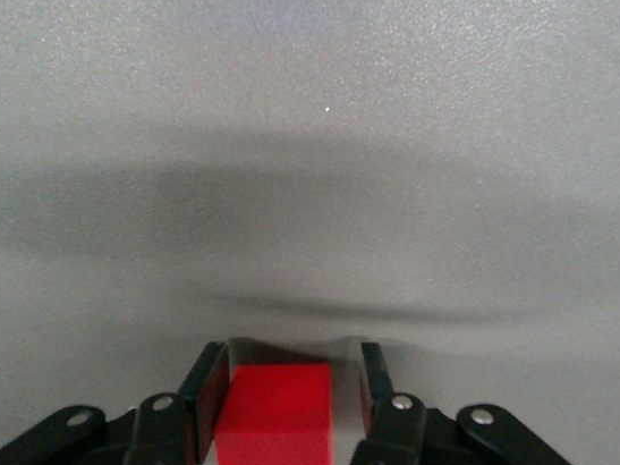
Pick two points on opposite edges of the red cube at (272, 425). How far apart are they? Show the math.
Actual size ≈ 3.4 cm
Edge pixels: (217, 425), (331, 425)
Size in pixels = 331 − 217 = 114 px
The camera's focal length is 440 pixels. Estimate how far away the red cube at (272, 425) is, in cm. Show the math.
Depth = focal length × actual size ÷ size in pixels = 440 × 3.4 ÷ 114 = 13.1 cm
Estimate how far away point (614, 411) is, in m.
0.160
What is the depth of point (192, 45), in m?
0.135
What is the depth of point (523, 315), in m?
0.153
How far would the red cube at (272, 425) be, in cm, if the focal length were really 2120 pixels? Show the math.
Depth = focal length × actual size ÷ size in pixels = 2120 × 3.4 ÷ 114 = 63.2 cm
